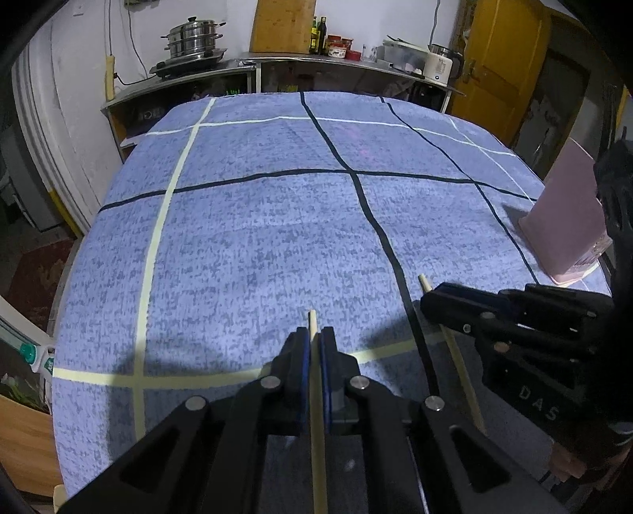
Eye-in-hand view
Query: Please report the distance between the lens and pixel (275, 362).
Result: About 9.4cm.
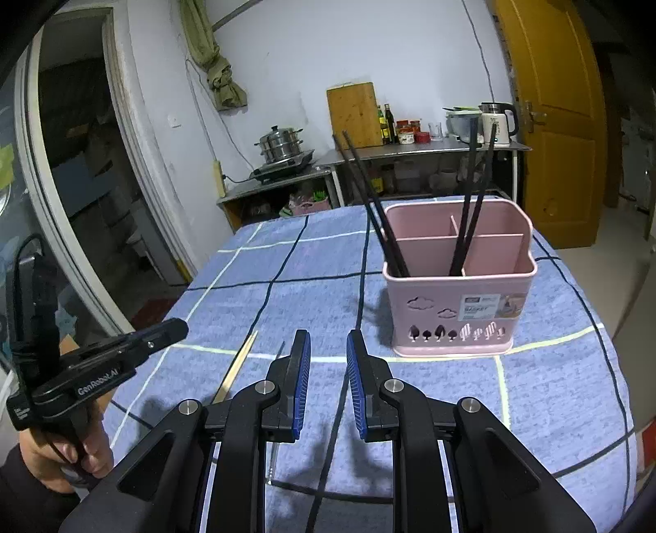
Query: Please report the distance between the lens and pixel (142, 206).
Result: About 148.2cm.
